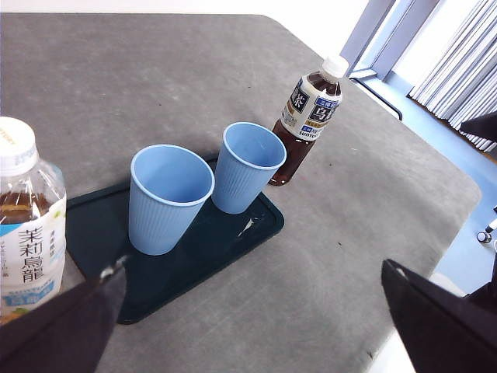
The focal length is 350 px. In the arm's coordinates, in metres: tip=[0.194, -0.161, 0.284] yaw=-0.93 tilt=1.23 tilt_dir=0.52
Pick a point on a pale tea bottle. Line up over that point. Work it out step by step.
Pale tea bottle: pixel (23, 225)
Spot straight below the gripper: below the picture
Offset right in the picture: about -0.112 m
Offset up in the picture: about 0.064 m
Picture right, in the arm's axes = (cos(yaw), sin(yaw)) = (cos(-0.93), sin(-0.93)) = (0.598, -0.802)
Picture up, in the arm's axes = (-sin(yaw), cos(yaw)) = (0.802, 0.598)
Move = offset right * picture right + offset up * picture up = -0.112 * (0.598, -0.802) + 0.064 * (0.802, 0.598) = (-0.016, 0.128) m
Goal = tip + move = (0.194, -0.161) + (-0.016, 0.128) = (0.178, -0.033) m
Distance to move = sqrt((-0.016)^2 + 0.128^2) = 0.129 m
Lined up to begin with (within 0.02 m)? 0.129 >= 0.02, so no
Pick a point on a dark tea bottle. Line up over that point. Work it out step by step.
Dark tea bottle: pixel (307, 125)
Spot straight below the gripper: below the picture
Offset right in the picture: about 0.116 m
Offset up in the picture: about 0.349 m
Picture right, in the arm's axes = (cos(yaw), sin(yaw)) = (cos(-0.93), sin(-0.93)) = (0.598, -0.802)
Picture up, in the arm's axes = (-sin(yaw), cos(yaw)) = (0.802, 0.598)
Move = offset right * picture right + offset up * picture up = 0.116 * (0.598, -0.802) + 0.349 * (0.802, 0.598) = (0.349, 0.116) m
Goal = tip + move = (0.194, -0.161) + (0.349, 0.116) = (0.543, -0.045) m
Distance to move = sqrt(0.349^2 + 0.116^2) = 0.368 m
Lined up to begin with (within 0.02 m)? 0.368 >= 0.02, so no
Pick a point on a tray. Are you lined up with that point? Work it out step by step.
Tray: pixel (234, 242)
Spot straight below the gripper: below the picture
Offset right in the picture: about 0.054 m
Offset up in the picture: about 0.227 m
Picture right, in the arm's axes = (cos(yaw), sin(yaw)) = (cos(-0.93), sin(-0.93)) = (0.598, -0.802)
Picture up, in the arm's axes = (-sin(yaw), cos(yaw)) = (0.802, 0.598)
Move = offset right * picture right + offset up * picture up = 0.054 * (0.598, -0.802) + 0.227 * (0.802, 0.598) = (0.214, 0.092) m
Goal = tip + move = (0.194, -0.161) + (0.214, 0.092) = (0.408, -0.069) m
Distance to move = sqrt(0.214^2 + 0.092^2) = 0.233 m
Lined up (within 0.02 m)? 0.233 >= 0.02, so no
